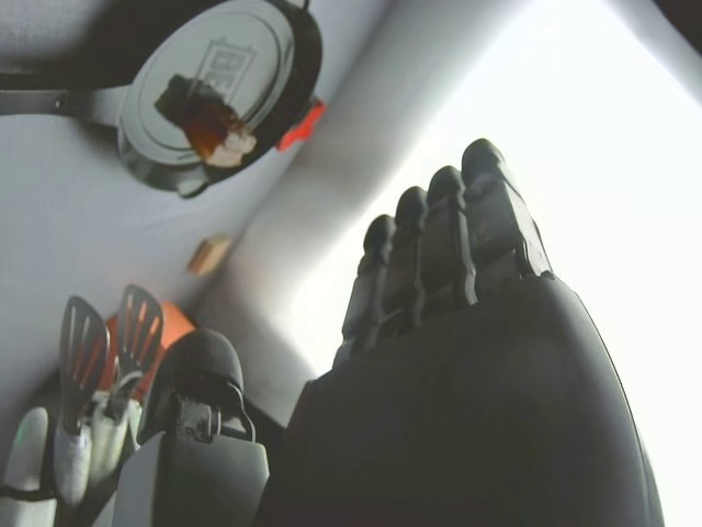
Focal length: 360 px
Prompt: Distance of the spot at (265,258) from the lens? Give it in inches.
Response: 20.1 inches

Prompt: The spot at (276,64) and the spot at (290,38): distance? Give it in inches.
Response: 0.9 inches

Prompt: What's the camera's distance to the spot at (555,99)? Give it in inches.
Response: 13.5 inches

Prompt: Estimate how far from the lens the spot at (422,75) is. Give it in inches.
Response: 13.9 inches

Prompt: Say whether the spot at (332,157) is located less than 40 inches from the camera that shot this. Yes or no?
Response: yes

